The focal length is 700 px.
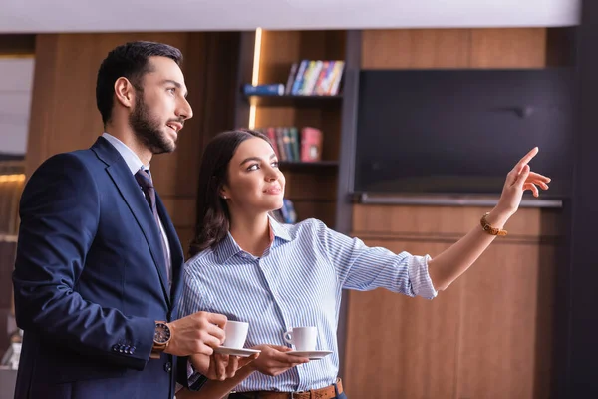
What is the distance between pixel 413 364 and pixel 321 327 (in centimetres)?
280

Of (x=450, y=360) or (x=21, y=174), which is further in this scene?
(x=21, y=174)

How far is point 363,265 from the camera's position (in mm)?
1927

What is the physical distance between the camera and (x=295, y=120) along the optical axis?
4867mm

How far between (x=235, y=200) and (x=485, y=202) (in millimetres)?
2778

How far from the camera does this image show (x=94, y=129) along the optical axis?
5281 mm

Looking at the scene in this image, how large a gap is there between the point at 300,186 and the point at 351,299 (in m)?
0.86

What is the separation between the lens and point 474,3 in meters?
4.20

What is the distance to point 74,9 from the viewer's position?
182 inches

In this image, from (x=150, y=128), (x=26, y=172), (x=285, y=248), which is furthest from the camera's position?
(x=26, y=172)

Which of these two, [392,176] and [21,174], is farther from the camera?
[21,174]

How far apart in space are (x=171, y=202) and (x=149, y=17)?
1316 mm

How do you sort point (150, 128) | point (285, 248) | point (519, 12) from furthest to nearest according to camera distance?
1. point (519, 12)
2. point (285, 248)
3. point (150, 128)

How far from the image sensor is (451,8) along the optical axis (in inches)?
169

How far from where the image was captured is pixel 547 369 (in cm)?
429

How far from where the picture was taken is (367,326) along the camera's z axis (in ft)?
14.9

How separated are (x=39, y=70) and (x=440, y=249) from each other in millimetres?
3382

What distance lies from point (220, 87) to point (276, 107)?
0.54 metres

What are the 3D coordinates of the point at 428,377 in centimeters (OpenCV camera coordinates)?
(82, 113, 441)

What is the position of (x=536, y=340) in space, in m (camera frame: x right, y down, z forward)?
(1.47, 0.87, 4.32)

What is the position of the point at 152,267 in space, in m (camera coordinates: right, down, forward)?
(-0.29, 0.13, 1.36)

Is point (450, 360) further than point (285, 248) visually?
Yes

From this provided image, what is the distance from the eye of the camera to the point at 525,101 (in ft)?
14.8
